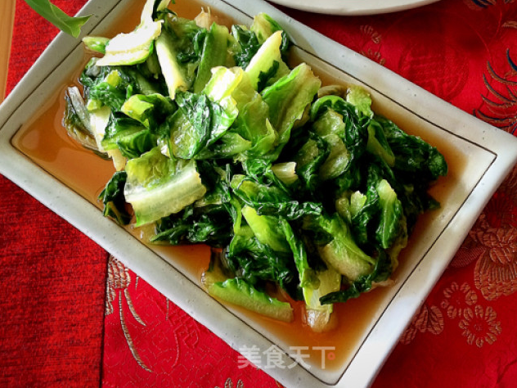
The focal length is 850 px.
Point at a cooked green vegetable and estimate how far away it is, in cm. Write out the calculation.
Pixel: (254, 162)
Edge pixels: (87, 44), (395, 254)
Apparent size = sqrt((395 - 87)^2 + (254 - 44)^2) = 373 px
Real size: about 17.0 cm
Distance = focal length * real size / apparent size = 850 * 17.0 / 373 = 38.7 cm
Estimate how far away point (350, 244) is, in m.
0.371
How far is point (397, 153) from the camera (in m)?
0.393
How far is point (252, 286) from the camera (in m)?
0.382
